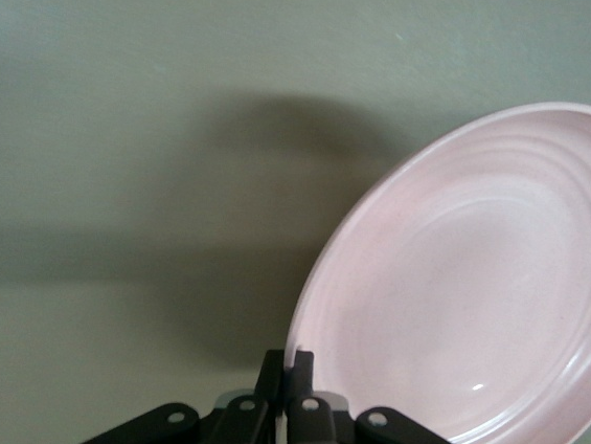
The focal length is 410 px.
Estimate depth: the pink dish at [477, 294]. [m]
about 0.175 m

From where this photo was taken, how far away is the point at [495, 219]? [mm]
about 163 mm

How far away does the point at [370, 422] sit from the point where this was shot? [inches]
about 4.2 in

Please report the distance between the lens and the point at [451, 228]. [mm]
about 160 mm

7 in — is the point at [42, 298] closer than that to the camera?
no

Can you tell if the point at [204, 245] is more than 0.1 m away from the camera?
yes

